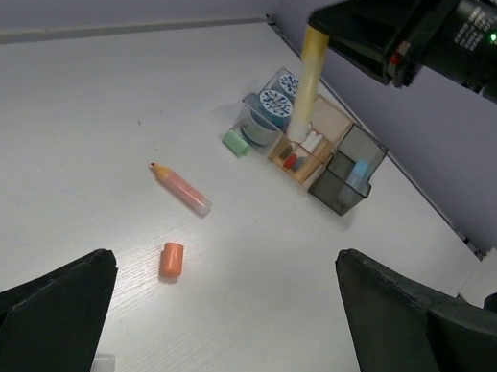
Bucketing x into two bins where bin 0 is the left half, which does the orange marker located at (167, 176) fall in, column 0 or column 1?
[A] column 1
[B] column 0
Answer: B
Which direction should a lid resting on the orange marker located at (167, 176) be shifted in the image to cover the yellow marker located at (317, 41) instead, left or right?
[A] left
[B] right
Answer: B
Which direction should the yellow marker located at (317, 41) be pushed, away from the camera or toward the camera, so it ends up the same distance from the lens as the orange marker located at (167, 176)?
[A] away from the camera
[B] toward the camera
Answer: A
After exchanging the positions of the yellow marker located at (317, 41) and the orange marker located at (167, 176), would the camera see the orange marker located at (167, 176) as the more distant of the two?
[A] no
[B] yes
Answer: A
